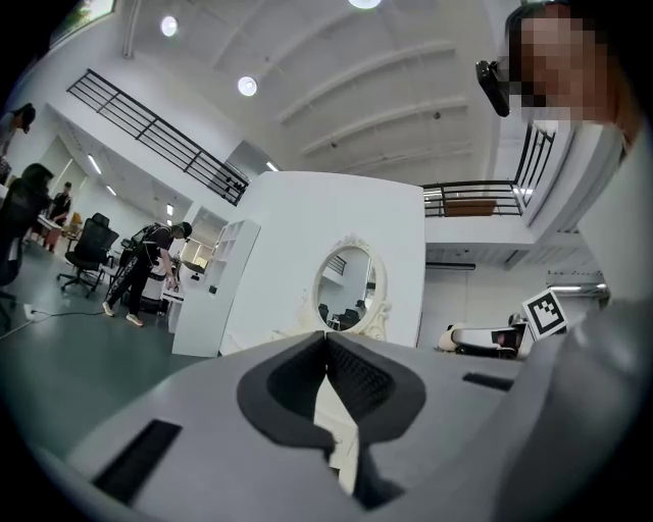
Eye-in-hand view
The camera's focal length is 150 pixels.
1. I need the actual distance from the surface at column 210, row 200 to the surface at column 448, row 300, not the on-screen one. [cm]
about 580.1 cm
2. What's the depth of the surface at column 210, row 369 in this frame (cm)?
about 5.4 cm
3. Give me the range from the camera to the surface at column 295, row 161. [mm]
about 5391 mm
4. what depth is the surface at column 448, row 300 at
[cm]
about 245.3 cm
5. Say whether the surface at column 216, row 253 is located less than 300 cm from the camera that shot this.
yes
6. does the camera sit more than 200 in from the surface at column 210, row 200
no
